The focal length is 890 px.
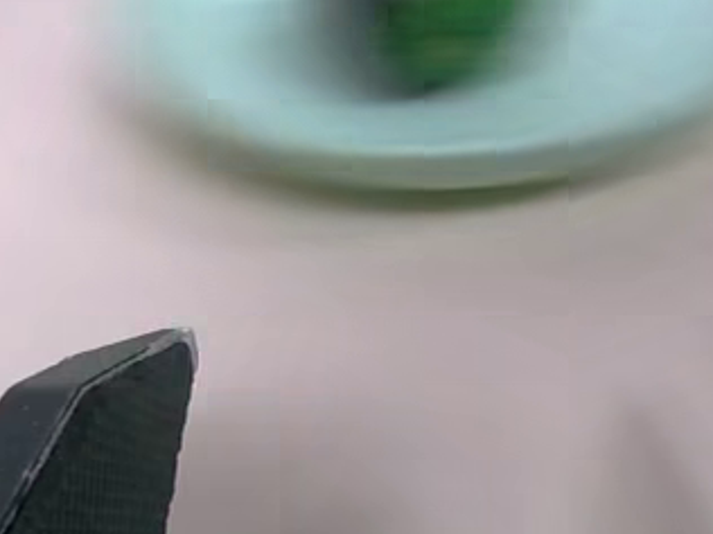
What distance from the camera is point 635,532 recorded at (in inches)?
5.06

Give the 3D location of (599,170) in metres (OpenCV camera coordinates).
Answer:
(0.052, -0.021, 0.189)

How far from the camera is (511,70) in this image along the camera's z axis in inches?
8.47

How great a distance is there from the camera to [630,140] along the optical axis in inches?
7.21

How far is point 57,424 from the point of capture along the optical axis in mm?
72

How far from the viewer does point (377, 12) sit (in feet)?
0.66

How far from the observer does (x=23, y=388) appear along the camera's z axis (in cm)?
7.8

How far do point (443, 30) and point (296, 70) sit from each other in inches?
1.78

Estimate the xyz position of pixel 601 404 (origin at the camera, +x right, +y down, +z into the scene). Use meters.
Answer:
(0.041, 0.023, 0.145)

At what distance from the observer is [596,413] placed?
144 millimetres

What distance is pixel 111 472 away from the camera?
0.08 m

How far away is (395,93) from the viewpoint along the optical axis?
8.52 inches

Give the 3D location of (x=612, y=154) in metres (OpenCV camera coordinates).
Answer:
(0.054, -0.024, 0.184)
